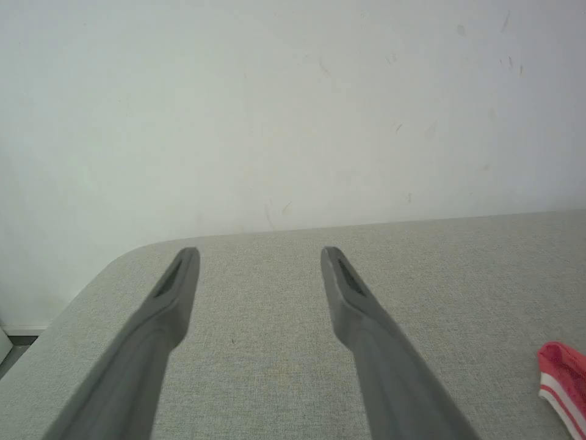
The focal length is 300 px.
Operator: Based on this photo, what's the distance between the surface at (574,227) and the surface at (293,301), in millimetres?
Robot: 358 millimetres
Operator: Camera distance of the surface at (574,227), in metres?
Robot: 0.378 metres
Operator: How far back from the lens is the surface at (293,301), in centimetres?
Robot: 31.4 centimetres
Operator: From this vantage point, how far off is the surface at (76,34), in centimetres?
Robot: 44.0 centimetres
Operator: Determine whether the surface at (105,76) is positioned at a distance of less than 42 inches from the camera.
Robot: yes
